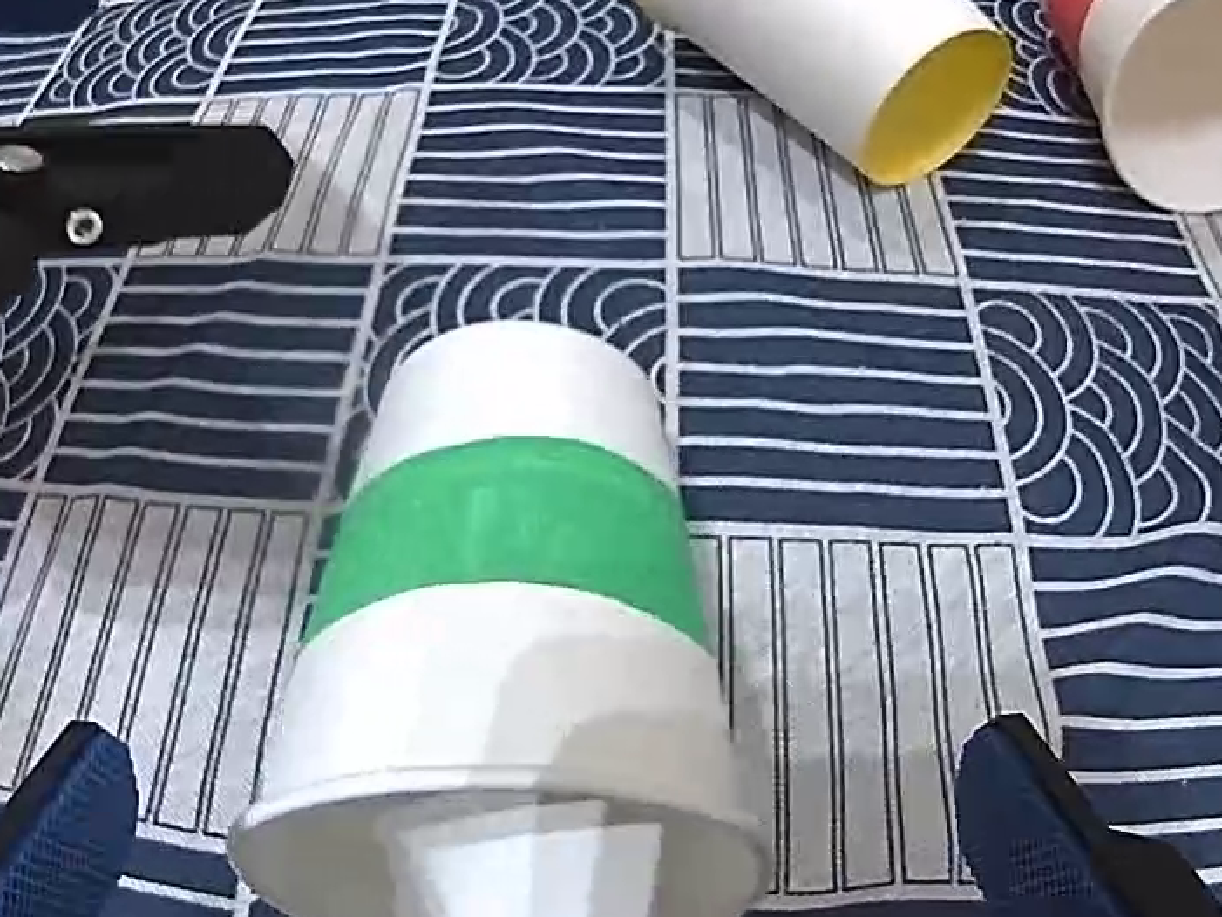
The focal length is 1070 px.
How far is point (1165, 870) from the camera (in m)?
0.080
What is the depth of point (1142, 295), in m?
0.245
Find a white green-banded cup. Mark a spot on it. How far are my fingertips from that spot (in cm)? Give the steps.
Where the fingertips would meet: at (541, 733), depth ~ 12.9 cm
White green-banded cup: at (501, 769), depth ~ 11.6 cm
Forward = object depth - fingertip depth = 11.6 - 12.9 = -1.3 cm
Right of the fingertips ~ -0.5 cm
Down from the fingertips ~ 0.1 cm
Straight-line distance = sqrt(forward**2 + right**2 + down**2) = sqrt((-1.3)**2 + (-0.5)**2 + 0.1**2) = 1.4 cm
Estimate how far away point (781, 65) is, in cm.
26.3
